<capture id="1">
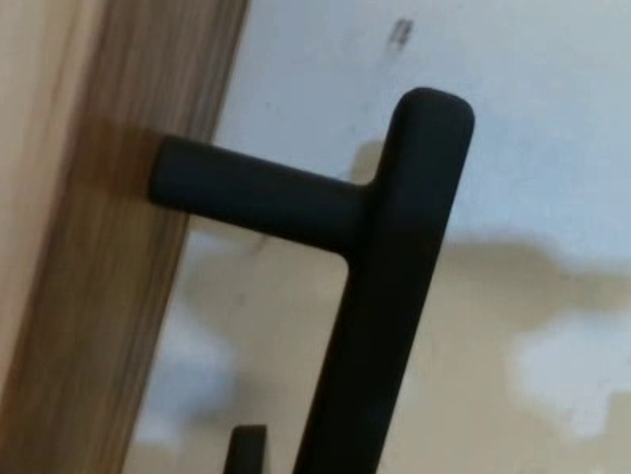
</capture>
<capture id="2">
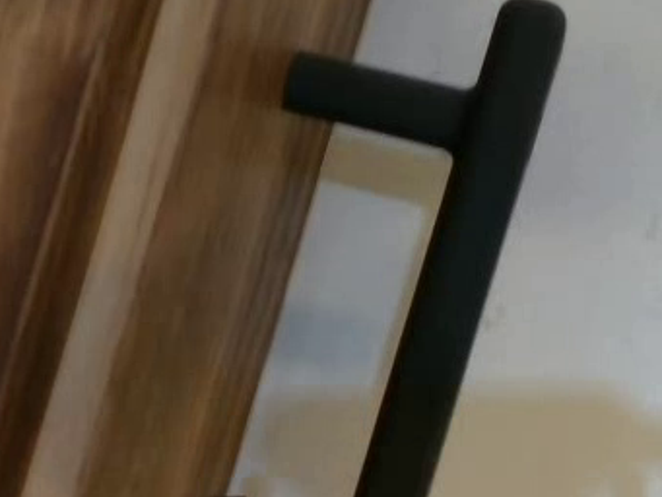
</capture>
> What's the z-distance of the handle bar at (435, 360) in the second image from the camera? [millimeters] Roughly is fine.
Depth: 248 mm.
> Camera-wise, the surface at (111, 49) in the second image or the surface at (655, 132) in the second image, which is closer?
the surface at (111, 49) in the second image
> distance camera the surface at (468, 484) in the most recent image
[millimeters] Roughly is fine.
The depth is 313 mm.
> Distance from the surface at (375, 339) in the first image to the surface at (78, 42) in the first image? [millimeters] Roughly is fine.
I'd say 76 mm.
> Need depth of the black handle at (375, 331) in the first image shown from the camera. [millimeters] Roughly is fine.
About 174 mm.
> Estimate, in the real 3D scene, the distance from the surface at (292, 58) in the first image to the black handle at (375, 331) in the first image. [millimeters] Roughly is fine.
Somewhere around 101 mm.
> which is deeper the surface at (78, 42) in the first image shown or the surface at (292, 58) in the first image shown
The surface at (292, 58) in the first image shown is the farther one.
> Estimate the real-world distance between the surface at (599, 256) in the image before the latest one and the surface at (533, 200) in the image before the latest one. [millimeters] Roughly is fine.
Around 22 mm.
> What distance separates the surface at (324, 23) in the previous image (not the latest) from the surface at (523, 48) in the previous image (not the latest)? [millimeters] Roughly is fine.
51 mm
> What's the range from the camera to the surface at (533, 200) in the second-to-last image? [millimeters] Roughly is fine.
246 mm.
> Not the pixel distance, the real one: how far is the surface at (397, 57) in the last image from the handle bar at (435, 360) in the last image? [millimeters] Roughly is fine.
Best guess: 114 mm.
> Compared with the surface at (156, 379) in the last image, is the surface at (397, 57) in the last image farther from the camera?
Yes
